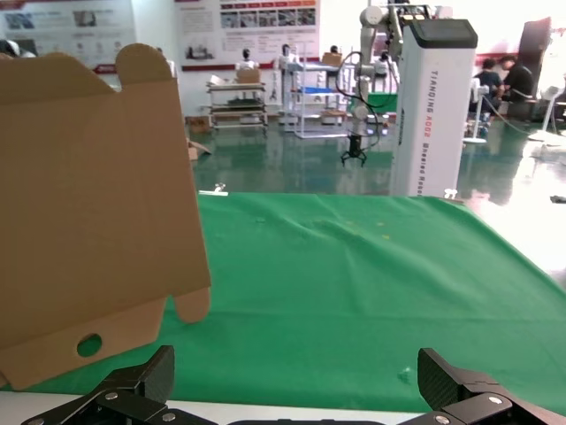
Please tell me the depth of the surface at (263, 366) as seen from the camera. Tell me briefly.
It's 35.5 cm away.
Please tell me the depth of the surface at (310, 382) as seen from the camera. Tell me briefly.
It's 33.4 cm away.
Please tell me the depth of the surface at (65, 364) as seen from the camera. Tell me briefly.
It's 36.2 cm away.
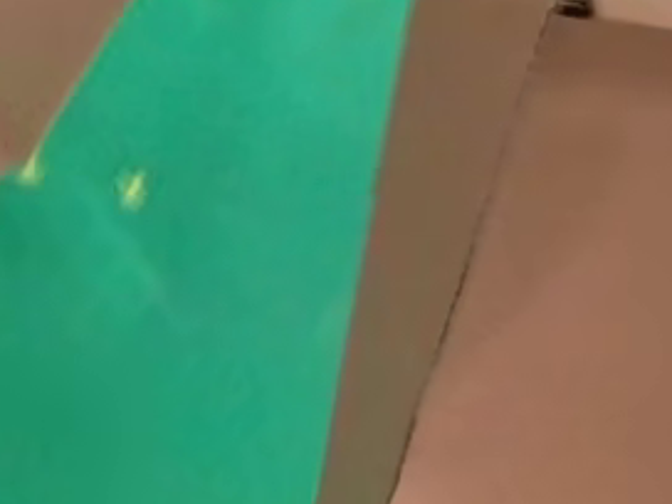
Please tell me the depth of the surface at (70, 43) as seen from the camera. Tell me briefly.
It's 39.8 cm away.
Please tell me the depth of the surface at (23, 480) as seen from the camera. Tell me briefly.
It's 39.1 cm away.
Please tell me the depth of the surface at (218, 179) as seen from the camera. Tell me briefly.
It's 55.5 cm away.
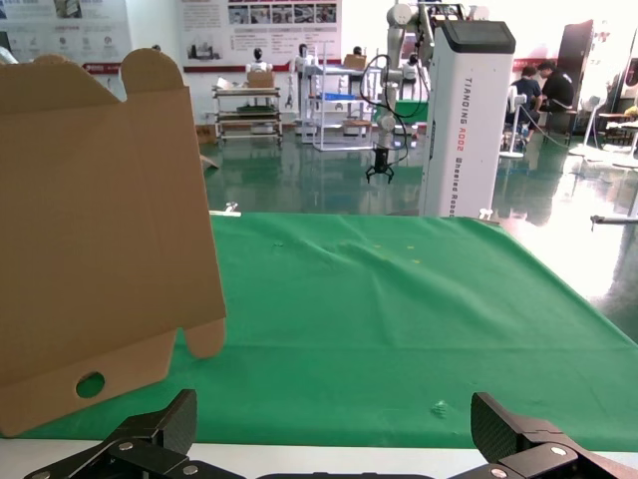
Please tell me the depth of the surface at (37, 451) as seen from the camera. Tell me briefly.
It's 32.5 cm away.
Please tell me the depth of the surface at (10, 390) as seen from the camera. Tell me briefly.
It's 37.0 cm away.
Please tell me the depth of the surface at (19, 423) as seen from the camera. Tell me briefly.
It's 34.7 cm away.
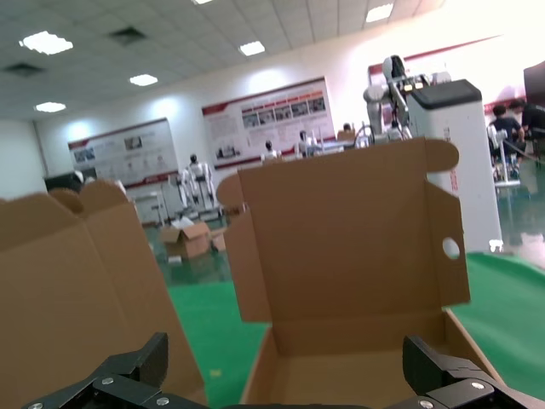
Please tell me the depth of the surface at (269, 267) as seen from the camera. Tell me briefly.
It's 49.3 cm away.
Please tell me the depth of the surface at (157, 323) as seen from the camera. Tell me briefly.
It's 39.8 cm away.
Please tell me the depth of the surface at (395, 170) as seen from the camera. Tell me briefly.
It's 43.3 cm away.
